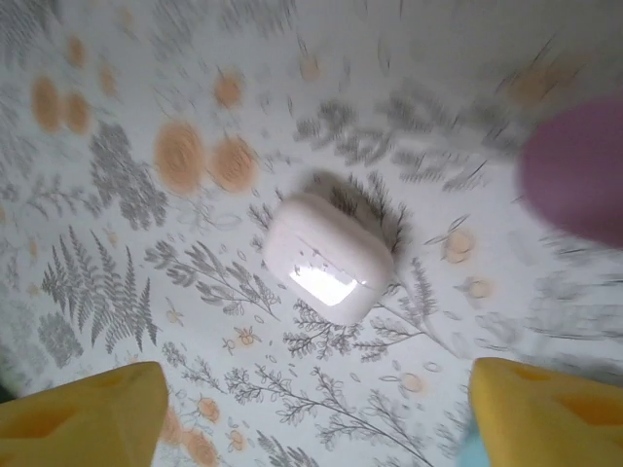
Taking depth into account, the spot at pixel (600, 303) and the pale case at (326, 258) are 10 centimeters apart.
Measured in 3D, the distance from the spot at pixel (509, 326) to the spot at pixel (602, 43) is 10 centimeters.
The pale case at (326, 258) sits 16 centimeters from the camera.
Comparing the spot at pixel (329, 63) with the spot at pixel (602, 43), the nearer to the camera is the spot at pixel (602, 43).
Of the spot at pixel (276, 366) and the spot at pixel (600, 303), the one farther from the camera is the spot at pixel (276, 366).
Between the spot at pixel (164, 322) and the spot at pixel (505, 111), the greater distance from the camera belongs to the spot at pixel (164, 322).
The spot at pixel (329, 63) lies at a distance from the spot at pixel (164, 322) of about 20 centimeters.
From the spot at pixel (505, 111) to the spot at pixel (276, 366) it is 17 centimeters.
